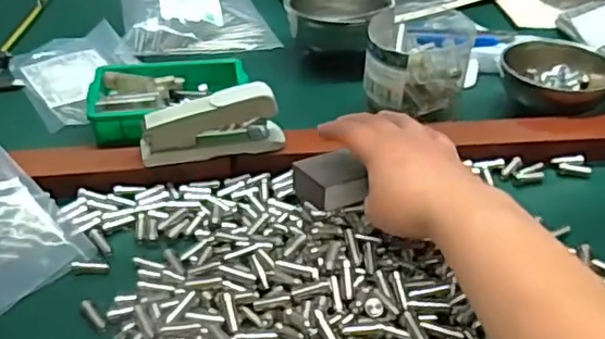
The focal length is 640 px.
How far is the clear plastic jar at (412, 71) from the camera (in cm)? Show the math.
Opposite edges: (364, 60), (470, 60)
True span ~ 10.8 cm
Span in pixels = 470 - 364 = 106 px
Distance from the camera = focal length * true span / span in pixels = 640 * 10.8 / 106 = 65.2 cm
